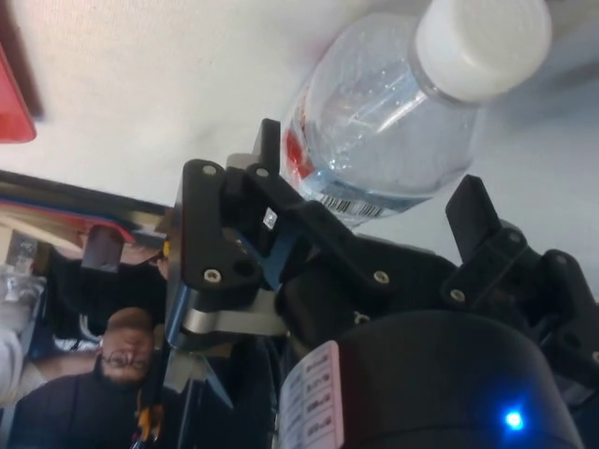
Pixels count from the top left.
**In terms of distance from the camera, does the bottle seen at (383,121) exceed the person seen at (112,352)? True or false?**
False.

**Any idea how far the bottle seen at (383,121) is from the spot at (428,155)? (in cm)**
1.9 centimetres.

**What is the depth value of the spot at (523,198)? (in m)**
0.403 metres.

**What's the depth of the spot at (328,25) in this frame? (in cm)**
22.3 centimetres.

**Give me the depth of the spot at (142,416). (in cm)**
316.6 centimetres.

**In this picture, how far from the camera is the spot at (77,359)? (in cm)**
227.0 centimetres.

